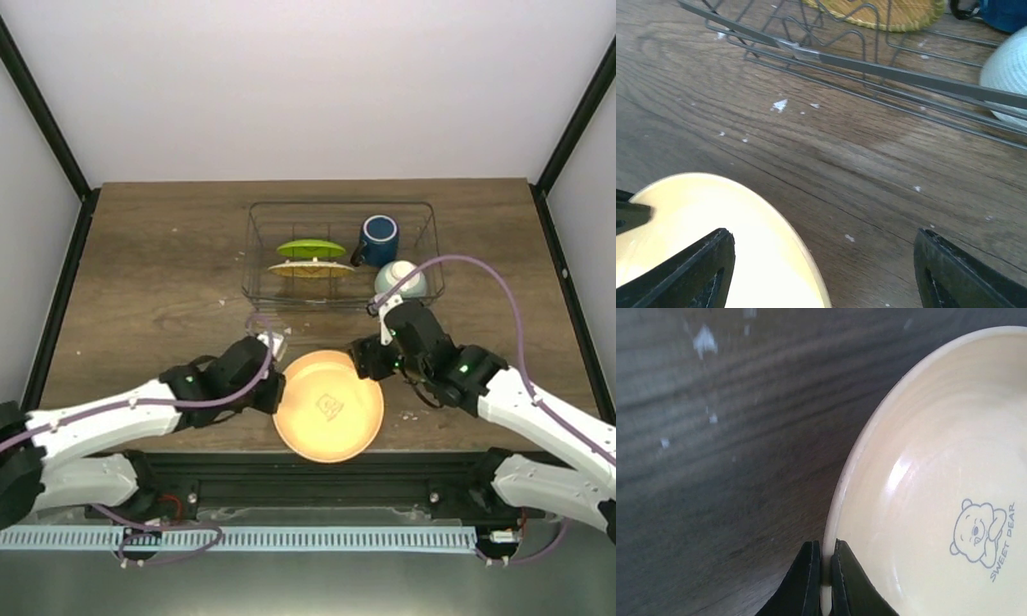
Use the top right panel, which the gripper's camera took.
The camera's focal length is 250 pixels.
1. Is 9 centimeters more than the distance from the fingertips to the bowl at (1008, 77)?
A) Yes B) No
B)
